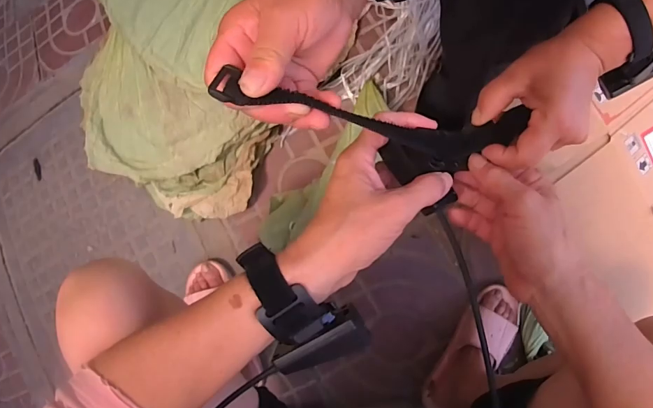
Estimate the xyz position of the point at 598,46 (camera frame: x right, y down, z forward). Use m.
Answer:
(0.203, -0.113, 0.259)

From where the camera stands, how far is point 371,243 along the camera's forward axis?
0.267 meters

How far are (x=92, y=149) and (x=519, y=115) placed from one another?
0.768 meters

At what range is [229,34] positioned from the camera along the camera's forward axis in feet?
0.806

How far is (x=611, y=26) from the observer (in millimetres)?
251

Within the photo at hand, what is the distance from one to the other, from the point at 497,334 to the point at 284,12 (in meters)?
0.601

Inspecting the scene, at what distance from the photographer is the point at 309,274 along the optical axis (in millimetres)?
263

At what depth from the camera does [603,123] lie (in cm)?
45.7

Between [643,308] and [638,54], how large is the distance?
0.337m

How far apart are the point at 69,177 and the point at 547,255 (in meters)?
0.931

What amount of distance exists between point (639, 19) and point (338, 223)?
0.275 meters

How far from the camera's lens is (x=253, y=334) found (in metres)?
0.264

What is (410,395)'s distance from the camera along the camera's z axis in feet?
2.304

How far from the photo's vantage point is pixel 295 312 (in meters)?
0.265

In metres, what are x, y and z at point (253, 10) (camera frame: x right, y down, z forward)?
(-0.048, -0.118, 0.244)

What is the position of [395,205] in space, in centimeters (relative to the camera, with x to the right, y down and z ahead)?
(4.3, 0.1, 27.0)

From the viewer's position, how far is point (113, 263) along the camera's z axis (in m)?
0.331
